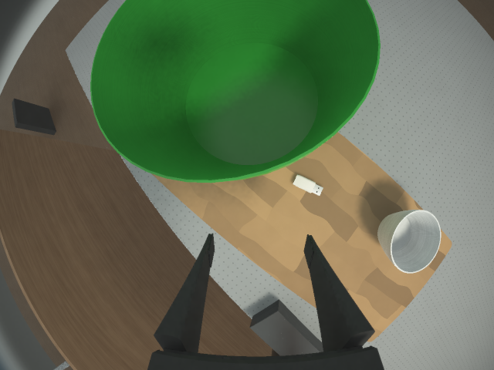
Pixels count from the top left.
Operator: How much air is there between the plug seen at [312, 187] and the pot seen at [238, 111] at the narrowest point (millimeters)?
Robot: 28 millimetres
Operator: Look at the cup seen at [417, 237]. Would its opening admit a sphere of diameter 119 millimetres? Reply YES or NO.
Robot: NO
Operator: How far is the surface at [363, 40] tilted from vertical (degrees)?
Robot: 4°
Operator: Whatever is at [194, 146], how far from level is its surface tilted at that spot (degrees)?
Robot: 77°
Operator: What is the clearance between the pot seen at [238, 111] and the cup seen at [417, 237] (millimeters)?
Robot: 131 millimetres
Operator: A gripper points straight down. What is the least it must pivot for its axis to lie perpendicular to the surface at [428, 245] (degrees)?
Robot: 82°
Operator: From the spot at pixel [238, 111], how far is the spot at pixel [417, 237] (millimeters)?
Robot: 309 millimetres
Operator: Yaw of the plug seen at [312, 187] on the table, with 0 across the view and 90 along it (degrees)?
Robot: 25°
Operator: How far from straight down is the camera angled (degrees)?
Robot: 10°
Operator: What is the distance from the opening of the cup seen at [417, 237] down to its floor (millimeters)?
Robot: 61 millimetres
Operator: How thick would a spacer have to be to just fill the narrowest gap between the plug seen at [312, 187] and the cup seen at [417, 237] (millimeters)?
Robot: 96 millimetres
